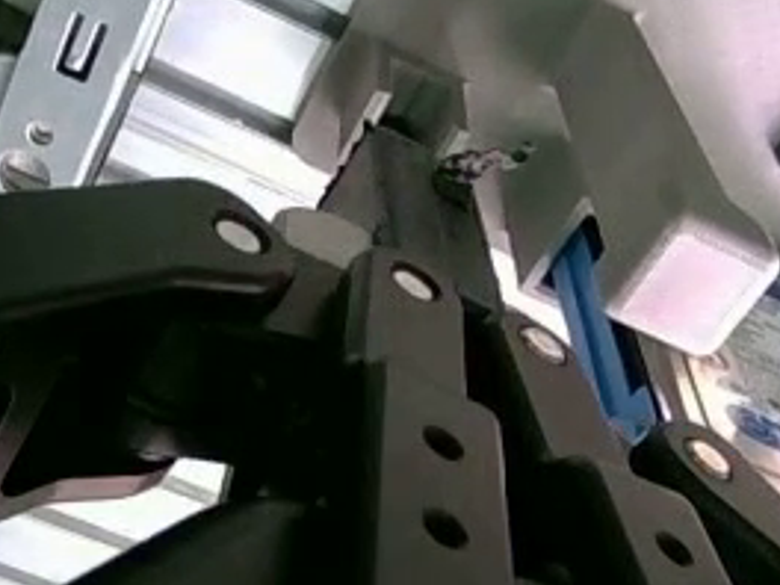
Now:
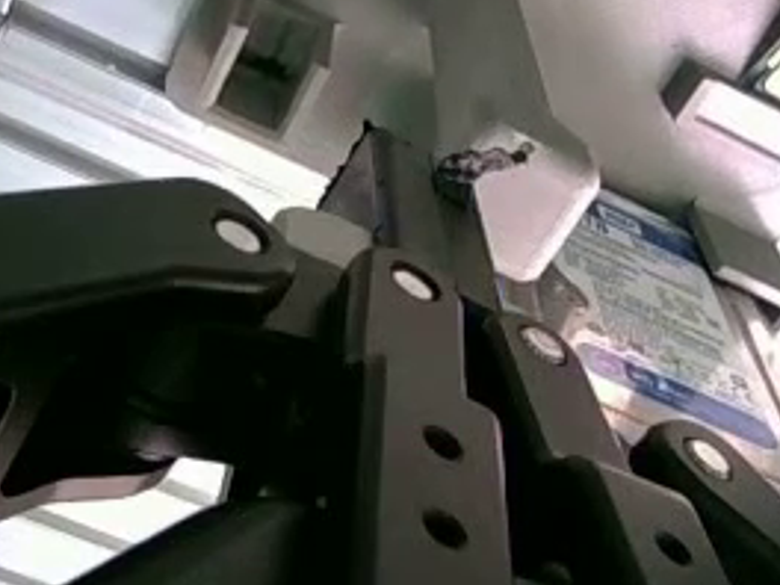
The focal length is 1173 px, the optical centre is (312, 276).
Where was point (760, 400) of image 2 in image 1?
out of view
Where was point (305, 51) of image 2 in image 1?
[436, 110]
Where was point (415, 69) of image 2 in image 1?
[541, 126]
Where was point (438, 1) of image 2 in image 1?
[564, 61]
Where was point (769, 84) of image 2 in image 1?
out of view
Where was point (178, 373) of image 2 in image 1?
on the gripper
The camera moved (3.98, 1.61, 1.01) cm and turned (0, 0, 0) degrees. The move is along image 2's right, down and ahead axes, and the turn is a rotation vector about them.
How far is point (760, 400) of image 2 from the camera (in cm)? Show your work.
Match in image 1: out of view, so can't triangulate
Estimated depth ≈ 30.2 cm
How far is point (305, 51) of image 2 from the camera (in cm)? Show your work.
Match in image 1: (436, 110)
Lens distortion: small
Without the rotation = (436, 110) rotated by (0, 0, 0) degrees = (436, 110)
Parallax in x = 436 - 305 = 131 px
Pixels from centre = 436 - 312 = 124 px
Depth = (focal length * move right - pixels from centre * move ahead) / parallax = (1173 * 3.98 - 124 * 1.01) / 131 = (4668.54 - 125.24) / 131 = 4543.3 / 131 = 34.7 cm
